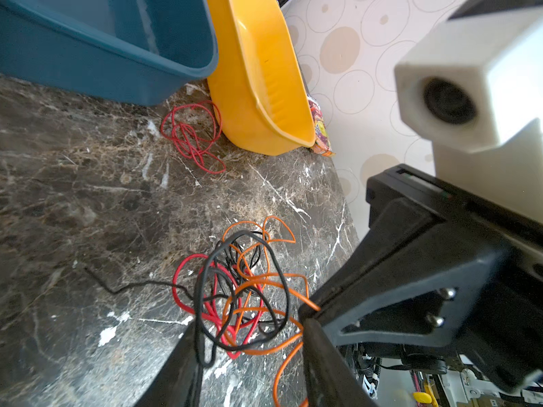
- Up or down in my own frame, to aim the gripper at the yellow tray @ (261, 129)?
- For pointing at the yellow tray @ (261, 129), the required vertical shift in gripper coordinates is up.
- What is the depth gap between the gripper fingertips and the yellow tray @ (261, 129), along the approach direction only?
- The axial distance from the jaws to the yellow tray @ (261, 129) is 7.4 inches.
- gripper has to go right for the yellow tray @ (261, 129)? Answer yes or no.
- yes
